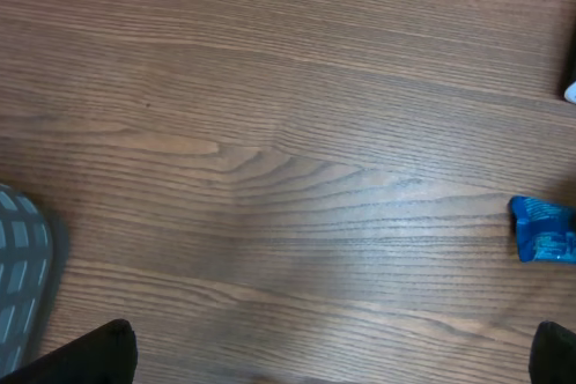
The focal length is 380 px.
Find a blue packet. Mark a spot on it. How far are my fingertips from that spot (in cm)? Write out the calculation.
Where the fingertips would meet: pixel (325, 342), depth ≈ 9.5 cm
Blue packet: pixel (549, 243), depth ≈ 32.3 cm
Ahead = object depth − fingertip depth = 32.3 − 9.5 = 22.8 cm
Right of the fingertips ≈ 19.1 cm
Down from the fingertips ≈ -0.5 cm
Distance = √(ahead² + right² + down²) = √(22.8² + 19.1² + (-0.5)²) = 29.7 cm
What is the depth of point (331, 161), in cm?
34.5
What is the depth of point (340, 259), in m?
0.341
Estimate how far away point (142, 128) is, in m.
0.339
